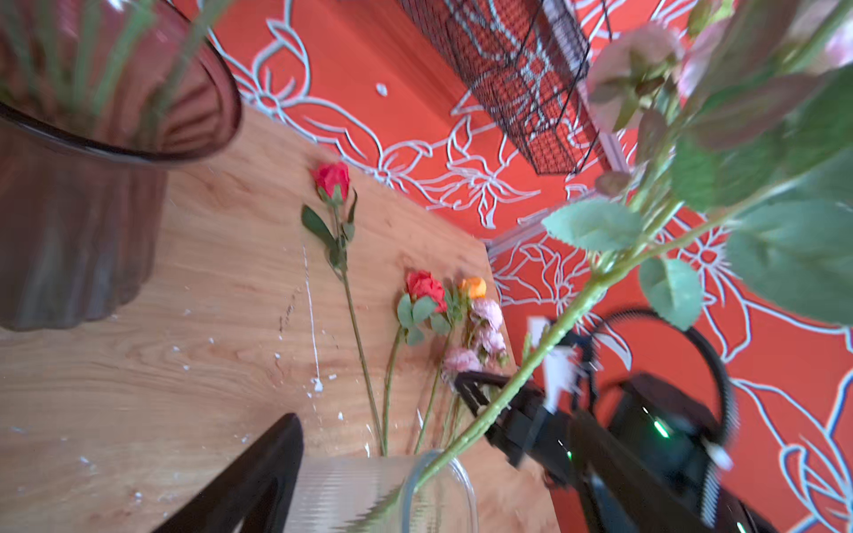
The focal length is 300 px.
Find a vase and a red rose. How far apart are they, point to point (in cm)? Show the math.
Vase: pixel (81, 182), depth ≈ 13.4 cm
Red rose: pixel (422, 285), depth ≈ 51.9 cm
Gap across the image ≈ 16.0 cm
Depth gap = 51.9 − 13.4 = 38.5 cm
Straight-line distance = √(gap across the image² + depth gap²) = √(16.0² + 38.5²) = 41.7 cm
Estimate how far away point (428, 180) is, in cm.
67.2
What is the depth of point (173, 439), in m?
0.242
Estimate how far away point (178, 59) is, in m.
0.145
